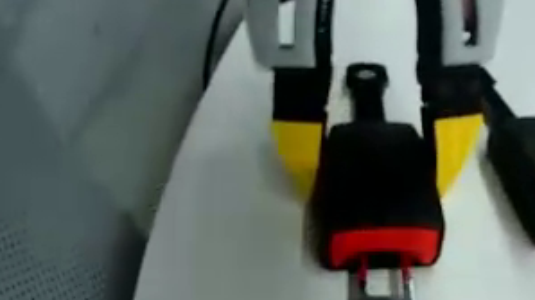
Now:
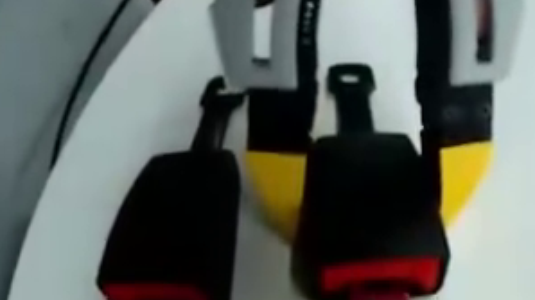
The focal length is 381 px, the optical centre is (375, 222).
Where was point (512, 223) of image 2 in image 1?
out of view
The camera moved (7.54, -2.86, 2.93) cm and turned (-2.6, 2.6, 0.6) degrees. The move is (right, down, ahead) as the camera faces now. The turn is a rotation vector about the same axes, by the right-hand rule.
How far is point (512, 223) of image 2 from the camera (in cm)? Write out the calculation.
Match in image 1: out of view, so can't triangulate
Depth ≈ 17.5 cm
